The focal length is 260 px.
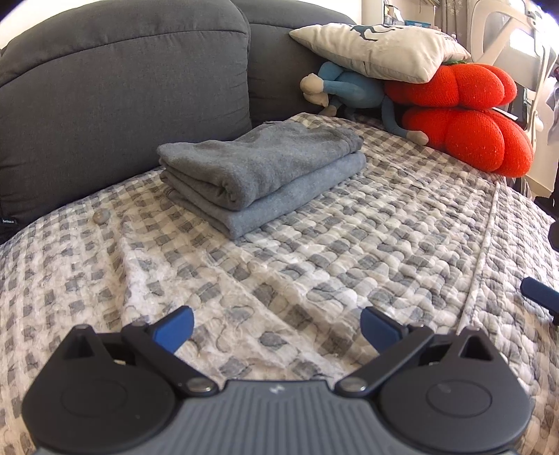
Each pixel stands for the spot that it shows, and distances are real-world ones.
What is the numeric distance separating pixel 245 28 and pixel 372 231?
52.9 centimetres

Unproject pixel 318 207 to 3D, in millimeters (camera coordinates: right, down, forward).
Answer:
(50, -46, 304)

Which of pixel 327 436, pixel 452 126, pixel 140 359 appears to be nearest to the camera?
pixel 327 436

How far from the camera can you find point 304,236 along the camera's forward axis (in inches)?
10.20

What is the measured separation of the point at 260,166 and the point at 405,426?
23.7 centimetres

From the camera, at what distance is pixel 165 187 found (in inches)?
14.36

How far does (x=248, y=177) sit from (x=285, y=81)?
17.49 inches

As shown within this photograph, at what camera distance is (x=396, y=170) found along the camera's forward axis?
36.2 cm

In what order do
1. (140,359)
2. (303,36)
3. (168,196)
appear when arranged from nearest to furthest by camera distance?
(140,359) < (168,196) < (303,36)

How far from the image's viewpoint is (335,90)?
488mm

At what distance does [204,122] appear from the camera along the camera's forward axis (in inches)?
16.44

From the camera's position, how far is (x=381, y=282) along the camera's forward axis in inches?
8.02

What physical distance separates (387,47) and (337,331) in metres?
0.56

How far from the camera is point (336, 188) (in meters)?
0.34

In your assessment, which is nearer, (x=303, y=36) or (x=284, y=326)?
(x=284, y=326)

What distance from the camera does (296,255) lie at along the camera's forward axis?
0.23 metres

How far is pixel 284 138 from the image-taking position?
1.120 ft

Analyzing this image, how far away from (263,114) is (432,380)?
61.5cm

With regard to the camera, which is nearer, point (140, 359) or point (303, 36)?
point (140, 359)

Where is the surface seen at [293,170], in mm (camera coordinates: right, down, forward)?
(19, -82, 273)

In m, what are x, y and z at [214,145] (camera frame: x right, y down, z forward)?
(-0.078, -0.129, 0.312)

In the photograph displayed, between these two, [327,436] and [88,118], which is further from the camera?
[88,118]

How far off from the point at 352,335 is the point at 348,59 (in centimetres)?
57.5
